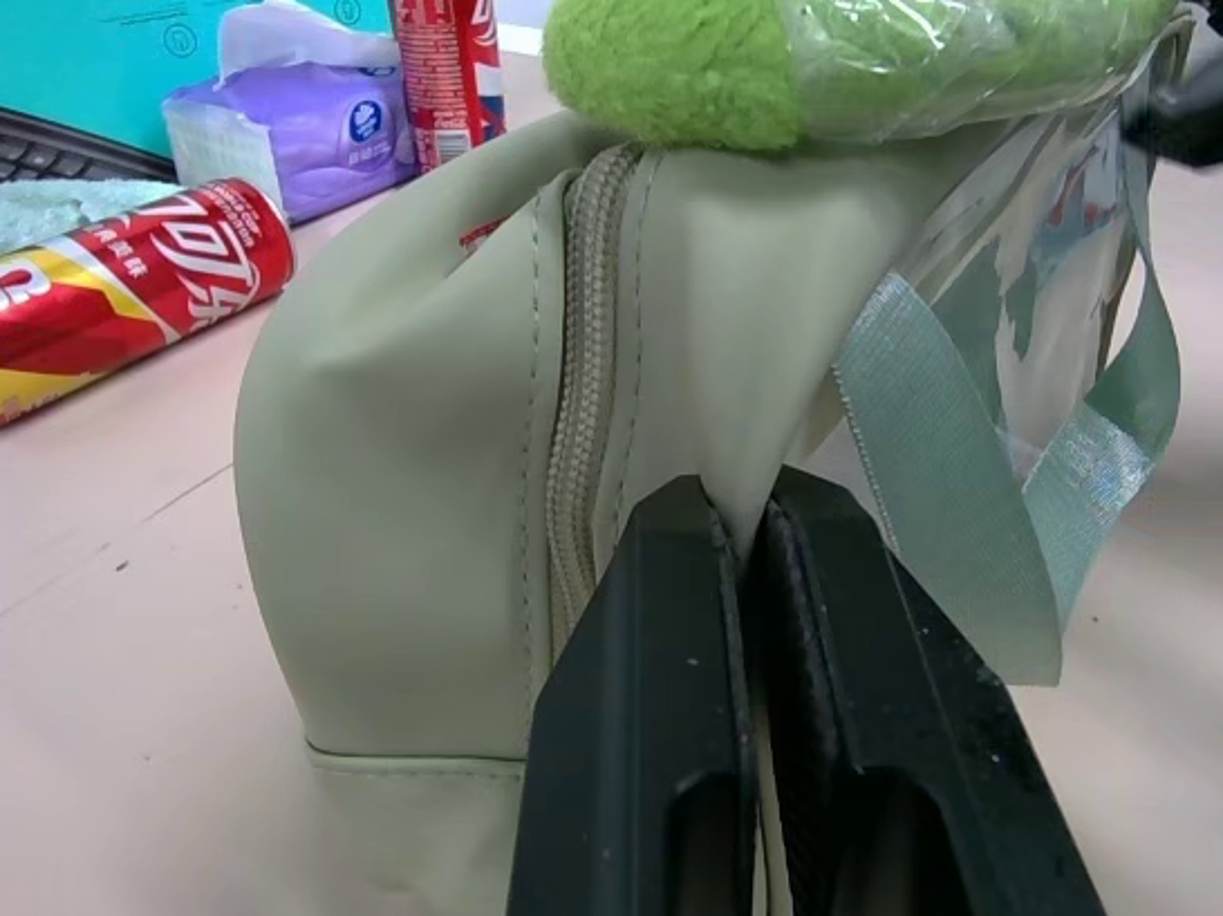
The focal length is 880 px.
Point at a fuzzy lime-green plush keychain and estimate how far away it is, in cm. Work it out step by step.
Pixel: (691, 39)
Endpoints: (544, 50), (1168, 15)
Span in pixels = √((1168 - 544)² + (50 - 15)²) = 625 px
Real span ≈ 7.3 cm
Depth = focal length · real span / span in pixels = 880 · 7.3 / 625 = 10.3 cm
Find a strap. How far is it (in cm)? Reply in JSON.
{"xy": [1004, 552], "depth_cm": 11.7}
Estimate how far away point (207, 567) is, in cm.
27.0
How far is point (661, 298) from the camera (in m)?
0.100
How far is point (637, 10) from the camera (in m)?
0.096
